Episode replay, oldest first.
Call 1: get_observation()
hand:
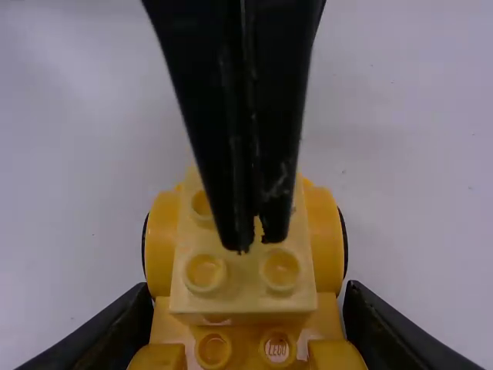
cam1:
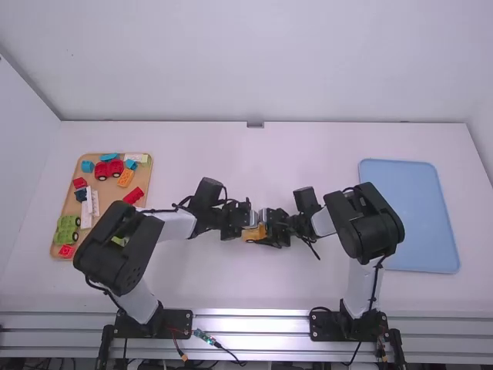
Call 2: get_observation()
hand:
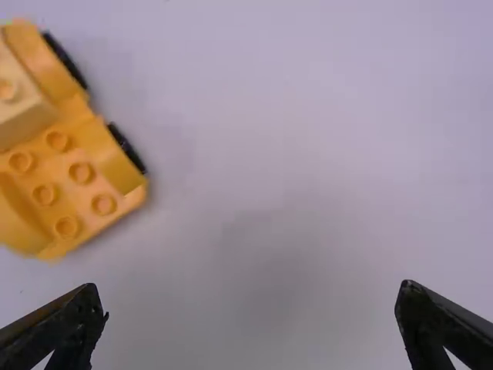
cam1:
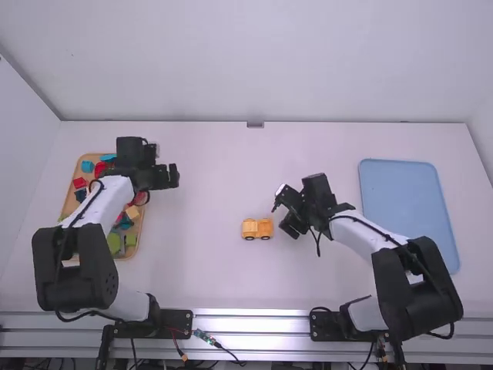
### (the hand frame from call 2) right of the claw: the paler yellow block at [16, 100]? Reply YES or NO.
NO.

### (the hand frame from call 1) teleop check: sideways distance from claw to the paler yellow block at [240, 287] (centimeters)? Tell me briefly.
Close to 0.2 cm to the left.

